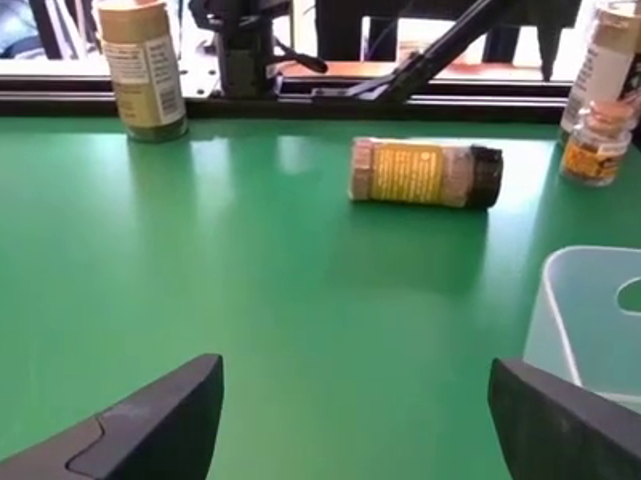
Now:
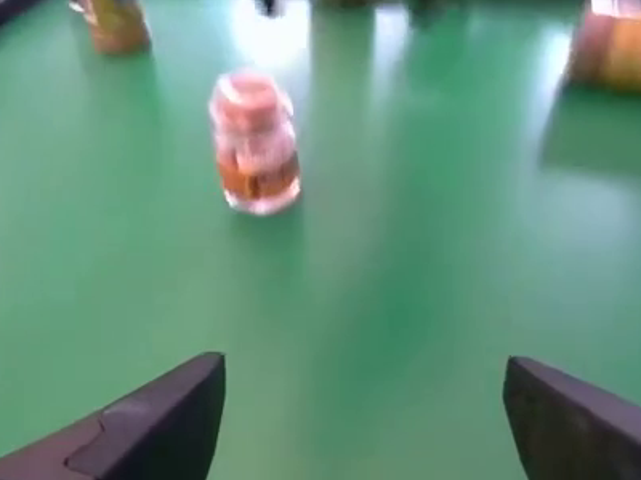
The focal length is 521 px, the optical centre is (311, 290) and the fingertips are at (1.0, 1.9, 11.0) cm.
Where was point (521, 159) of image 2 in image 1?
[320, 273]
